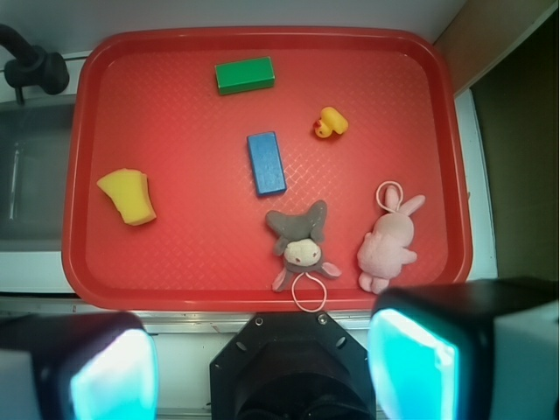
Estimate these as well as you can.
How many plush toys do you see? Two plush toys.
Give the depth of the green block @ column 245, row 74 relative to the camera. About 324 millimetres.
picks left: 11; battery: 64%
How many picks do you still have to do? I have 11 picks left to do.
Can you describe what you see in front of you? I see a red tray holding a green block, a blue block, a yellow curved piece, a small yellow rubber duck, and two small plush toys, one grey and one pink.
